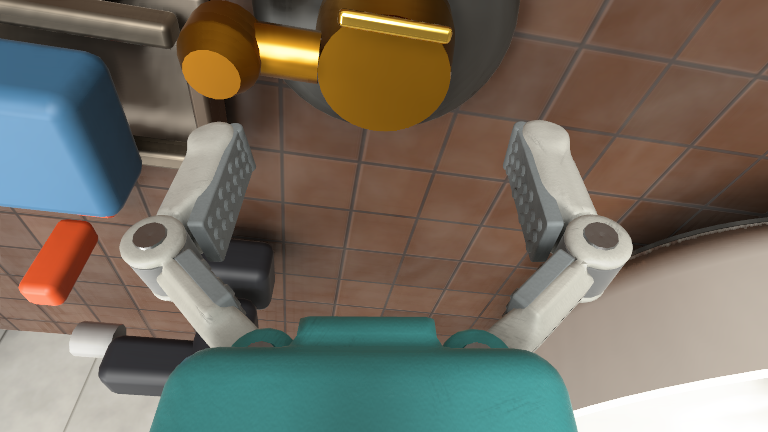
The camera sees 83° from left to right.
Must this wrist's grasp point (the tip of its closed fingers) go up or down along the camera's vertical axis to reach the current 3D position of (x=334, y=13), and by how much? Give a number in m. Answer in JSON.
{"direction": "up", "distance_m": 0.056}

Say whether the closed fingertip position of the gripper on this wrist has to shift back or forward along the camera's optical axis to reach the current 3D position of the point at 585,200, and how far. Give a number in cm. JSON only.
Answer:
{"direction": "back", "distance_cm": 2.4}

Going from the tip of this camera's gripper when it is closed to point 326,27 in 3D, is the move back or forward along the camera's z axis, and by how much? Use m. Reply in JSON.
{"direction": "forward", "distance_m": 0.046}

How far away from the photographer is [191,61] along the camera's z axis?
15.0cm

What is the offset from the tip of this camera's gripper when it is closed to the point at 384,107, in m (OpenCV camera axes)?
(0.002, -0.025, 0.062)

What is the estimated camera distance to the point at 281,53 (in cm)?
16.2

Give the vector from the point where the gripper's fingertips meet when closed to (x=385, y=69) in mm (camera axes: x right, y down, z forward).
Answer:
(2, -36, 49)

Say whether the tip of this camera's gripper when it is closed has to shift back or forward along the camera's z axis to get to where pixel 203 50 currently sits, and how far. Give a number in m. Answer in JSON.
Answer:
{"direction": "forward", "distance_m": 0.028}

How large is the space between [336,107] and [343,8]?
43 mm

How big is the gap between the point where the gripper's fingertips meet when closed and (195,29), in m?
0.083

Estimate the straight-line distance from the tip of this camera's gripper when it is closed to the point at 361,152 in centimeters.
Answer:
15.9

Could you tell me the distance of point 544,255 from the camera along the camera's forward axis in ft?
0.326

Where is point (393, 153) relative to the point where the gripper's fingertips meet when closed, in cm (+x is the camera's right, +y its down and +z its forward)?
(0.8, -2.0, 15.8)

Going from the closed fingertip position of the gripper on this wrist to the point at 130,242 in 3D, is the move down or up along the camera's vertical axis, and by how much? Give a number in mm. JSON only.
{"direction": "down", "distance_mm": 25}

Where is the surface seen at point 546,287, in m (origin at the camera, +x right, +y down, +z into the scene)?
(0.030, 0.013, 0.081)

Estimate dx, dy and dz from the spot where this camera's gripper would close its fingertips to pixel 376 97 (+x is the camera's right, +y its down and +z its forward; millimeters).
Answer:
(-1, -28, 59)

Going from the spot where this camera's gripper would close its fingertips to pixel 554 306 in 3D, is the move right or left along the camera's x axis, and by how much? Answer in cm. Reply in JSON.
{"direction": "right", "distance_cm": 3.3}

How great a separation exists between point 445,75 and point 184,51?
0.310 feet

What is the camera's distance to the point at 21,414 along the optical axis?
1.259 m
